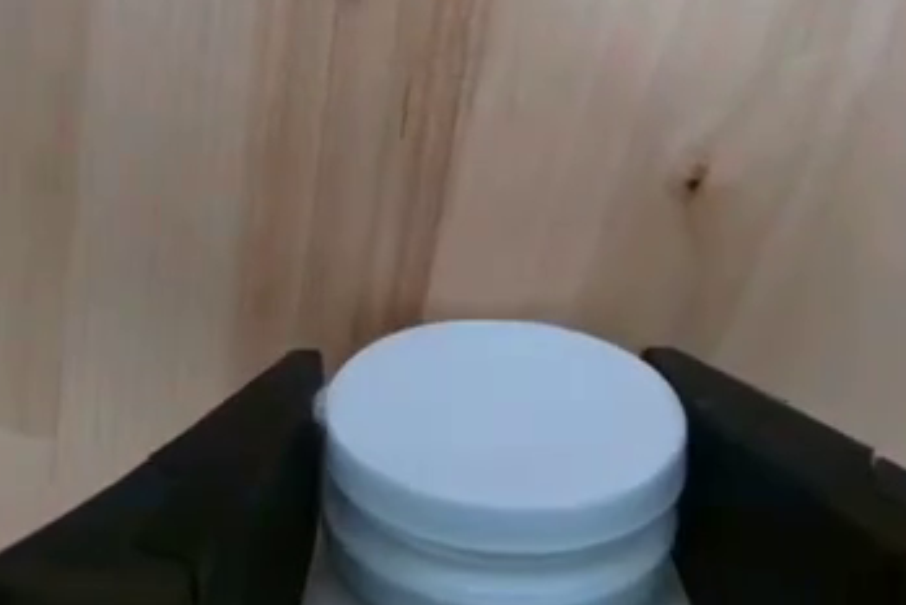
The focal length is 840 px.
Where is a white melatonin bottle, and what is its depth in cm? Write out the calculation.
Position in the image: (494, 593)
Endpoints: (325, 518), (673, 518)
Apparent size = 673 - 325 = 348 px
True size: about 3.4 cm
Distance from the camera = focal length * true size / apparent size = 840 * 3.4 / 348 = 8.2 cm
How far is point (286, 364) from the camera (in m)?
0.10
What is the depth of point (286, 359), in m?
0.10
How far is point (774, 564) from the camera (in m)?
0.07
